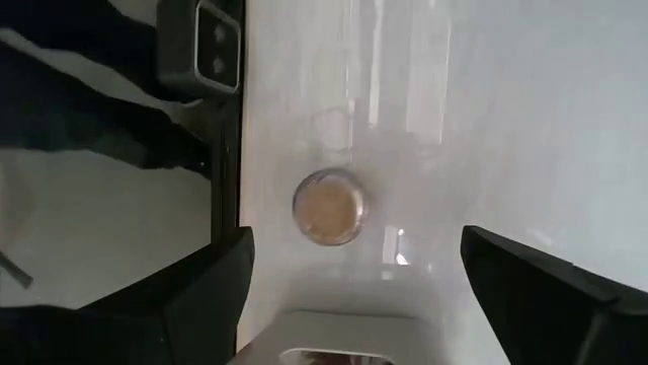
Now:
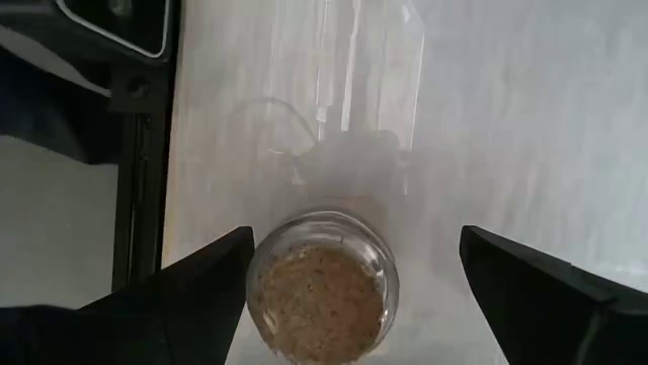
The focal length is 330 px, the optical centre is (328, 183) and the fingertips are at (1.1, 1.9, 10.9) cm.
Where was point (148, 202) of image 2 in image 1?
[230, 178]
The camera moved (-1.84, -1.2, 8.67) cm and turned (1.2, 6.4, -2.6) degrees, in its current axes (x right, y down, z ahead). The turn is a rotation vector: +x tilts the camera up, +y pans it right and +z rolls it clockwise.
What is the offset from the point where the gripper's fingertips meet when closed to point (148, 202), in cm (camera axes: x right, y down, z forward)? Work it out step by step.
Same point in image 1: (230, 178)
Lens distortion: small
With the camera's turn undone = (230, 178) rotated by (-1.2, -6.4, 2.6) degrees = (189, 179)
Shift in x = 189 - 148 = 41 px
Pixels from centre = 189 - 328 = -139 px
Depth = (focal length * move right - pixels from centre * move ahead) / shift = (330 * (-1.84) - (-139) * 8.67) / 41 = (-607.2 - (-1205.13)) / 41 = 597.93 / 41 = 14.6 cm
Right of the camera = (x - centre x) * depth / focal length = (148 - 328) * 14.6 / 330 = -8.0 cm
Down from the camera = (y - centre y) * depth / focal length = (202 - 183) * 14.6 / 330 = 0.8 cm
Offset = (right, down, depth) - fingertips = (-8.0, 0.8, 14.6) - (1.1, 1.9, 10.9) = (-9.1, -1.1, 3.7) cm
Between the fingers? no
